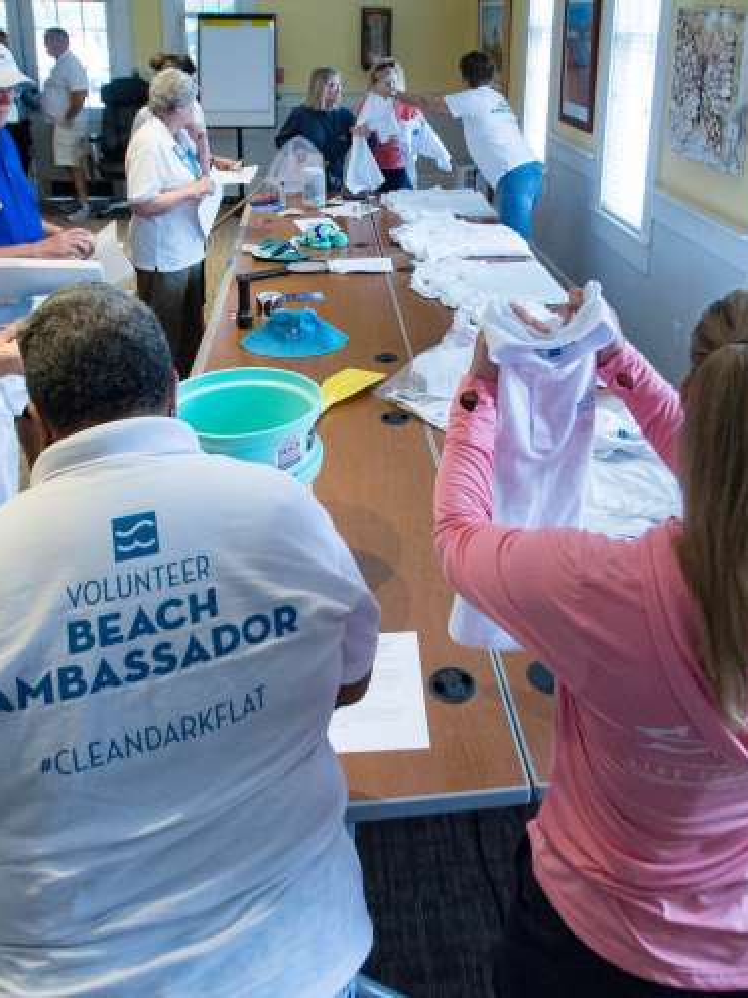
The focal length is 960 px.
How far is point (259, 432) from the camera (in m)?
1.92
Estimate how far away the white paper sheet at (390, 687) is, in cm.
143.7
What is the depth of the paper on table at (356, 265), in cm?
384.4
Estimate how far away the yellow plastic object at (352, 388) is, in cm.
261.9
